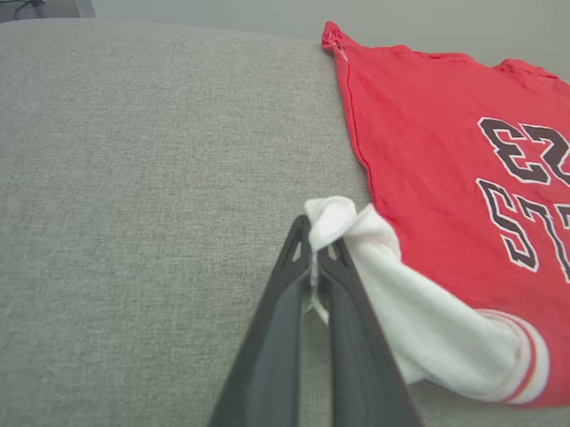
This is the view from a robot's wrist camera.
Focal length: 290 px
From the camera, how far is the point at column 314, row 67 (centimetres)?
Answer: 27.1 centimetres.
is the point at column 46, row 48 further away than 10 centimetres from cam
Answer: yes
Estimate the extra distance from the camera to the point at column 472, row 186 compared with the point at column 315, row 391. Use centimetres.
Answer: 6.9 centimetres farther.
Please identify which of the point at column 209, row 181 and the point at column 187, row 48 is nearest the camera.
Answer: The point at column 209, row 181, by the look of it.
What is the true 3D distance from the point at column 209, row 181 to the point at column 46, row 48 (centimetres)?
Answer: Close to 21.9 centimetres.
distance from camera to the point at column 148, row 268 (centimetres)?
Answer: That's 14.6 centimetres.
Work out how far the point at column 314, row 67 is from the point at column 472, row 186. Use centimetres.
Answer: It's about 17.6 centimetres.
